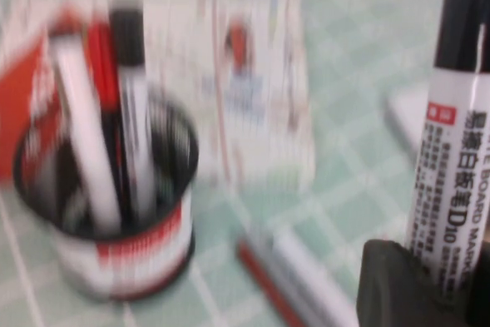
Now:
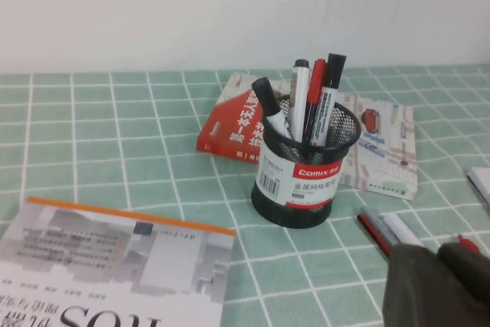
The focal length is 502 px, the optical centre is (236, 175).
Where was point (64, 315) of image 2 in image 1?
out of view
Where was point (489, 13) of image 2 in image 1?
out of view
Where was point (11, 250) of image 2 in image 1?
out of view
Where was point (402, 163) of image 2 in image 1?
[290, 126]
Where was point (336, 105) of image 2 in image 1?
[152, 98]
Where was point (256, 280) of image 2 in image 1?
out of view
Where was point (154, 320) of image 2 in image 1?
out of view
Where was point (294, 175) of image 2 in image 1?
[99, 256]
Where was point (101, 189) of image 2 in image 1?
out of view
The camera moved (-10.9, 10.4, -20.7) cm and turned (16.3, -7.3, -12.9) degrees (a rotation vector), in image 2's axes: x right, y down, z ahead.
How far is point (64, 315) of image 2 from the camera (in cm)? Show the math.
Match in image 1: out of view, so can't triangulate
Estimated depth ≈ 37.3 cm
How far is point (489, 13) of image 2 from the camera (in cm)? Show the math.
Match in image 1: out of view, so can't triangulate
Estimated depth ≈ 80.1 cm
